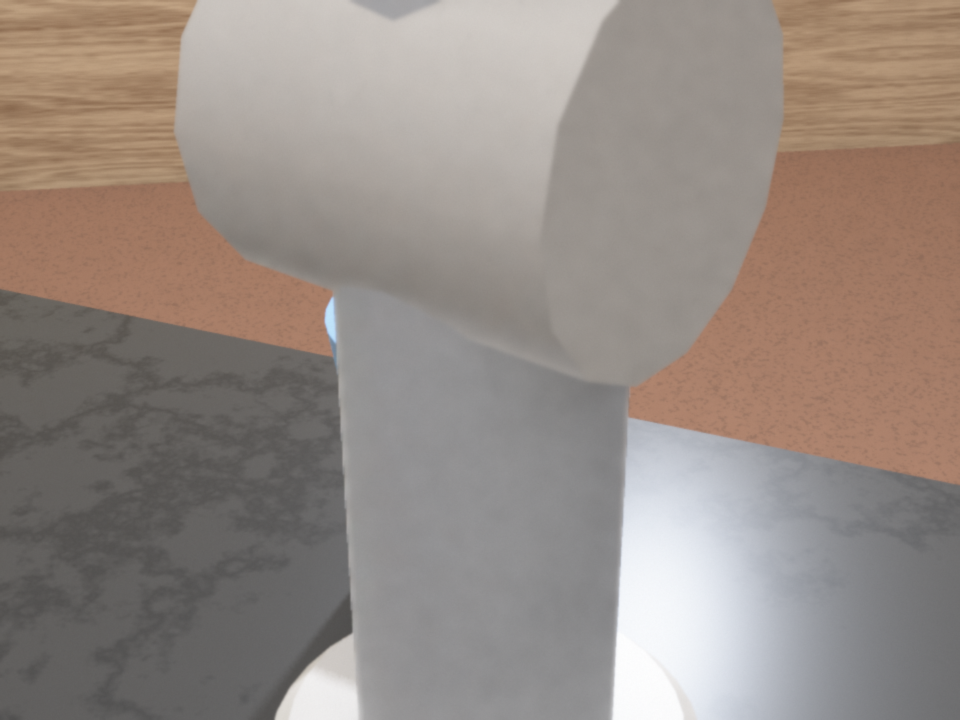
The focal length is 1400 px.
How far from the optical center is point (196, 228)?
294.4 cm

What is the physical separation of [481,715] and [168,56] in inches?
117.04

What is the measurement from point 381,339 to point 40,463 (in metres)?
0.255

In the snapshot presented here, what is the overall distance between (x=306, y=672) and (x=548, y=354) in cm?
13.0

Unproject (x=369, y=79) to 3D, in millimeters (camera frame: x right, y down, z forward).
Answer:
(-16, -40, 201)

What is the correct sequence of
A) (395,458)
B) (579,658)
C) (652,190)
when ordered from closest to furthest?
(652,190)
(395,458)
(579,658)

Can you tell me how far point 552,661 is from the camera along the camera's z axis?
0.835ft

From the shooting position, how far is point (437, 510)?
0.237m

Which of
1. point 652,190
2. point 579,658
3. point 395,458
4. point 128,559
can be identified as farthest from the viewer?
point 128,559

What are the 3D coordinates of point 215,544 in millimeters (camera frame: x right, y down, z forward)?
(-77, 53, 406)

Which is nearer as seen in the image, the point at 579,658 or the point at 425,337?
the point at 425,337

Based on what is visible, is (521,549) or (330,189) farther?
(521,549)

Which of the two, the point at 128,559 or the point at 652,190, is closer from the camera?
the point at 652,190

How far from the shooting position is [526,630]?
24.8 centimetres

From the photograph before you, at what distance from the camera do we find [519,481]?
23.3 cm

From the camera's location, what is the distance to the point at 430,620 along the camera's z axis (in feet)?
0.816

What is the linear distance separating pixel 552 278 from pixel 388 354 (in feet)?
0.145

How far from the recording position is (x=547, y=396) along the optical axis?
0.228 metres

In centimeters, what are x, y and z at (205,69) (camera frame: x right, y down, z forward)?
(-4.3, -4.6, 22.1)

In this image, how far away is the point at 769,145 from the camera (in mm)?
234

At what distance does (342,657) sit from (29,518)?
0.154 metres

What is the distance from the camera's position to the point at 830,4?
3.202 meters

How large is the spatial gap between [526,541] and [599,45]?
0.298ft
